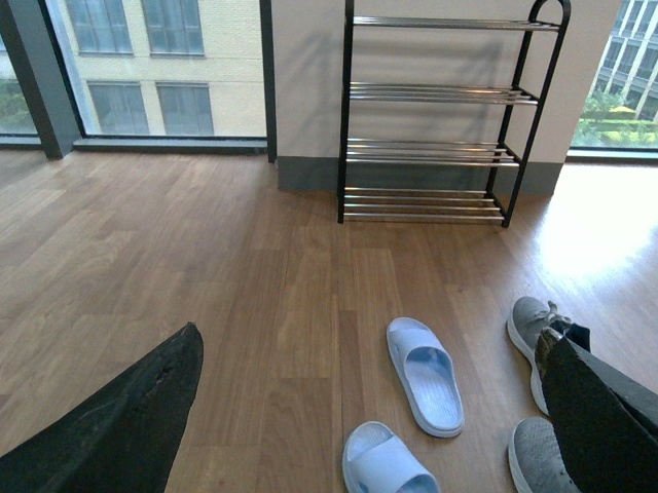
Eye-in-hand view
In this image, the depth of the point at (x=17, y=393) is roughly sixty-eight centimetres.
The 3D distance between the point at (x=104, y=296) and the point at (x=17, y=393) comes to twenty-six centimetres.
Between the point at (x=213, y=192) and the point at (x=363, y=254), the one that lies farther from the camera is the point at (x=213, y=192).
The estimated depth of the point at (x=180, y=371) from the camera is nine centimetres.
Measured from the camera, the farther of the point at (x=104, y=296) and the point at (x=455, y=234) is the point at (x=455, y=234).
